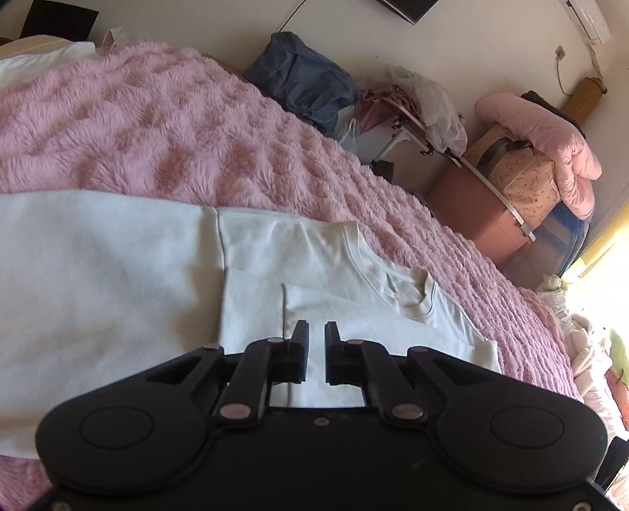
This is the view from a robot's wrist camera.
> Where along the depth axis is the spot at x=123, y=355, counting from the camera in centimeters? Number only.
13.1
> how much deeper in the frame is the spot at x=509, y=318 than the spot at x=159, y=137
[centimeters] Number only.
48.8
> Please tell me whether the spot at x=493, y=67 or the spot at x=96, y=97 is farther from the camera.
spot at x=493, y=67
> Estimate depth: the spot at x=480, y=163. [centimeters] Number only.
141.4
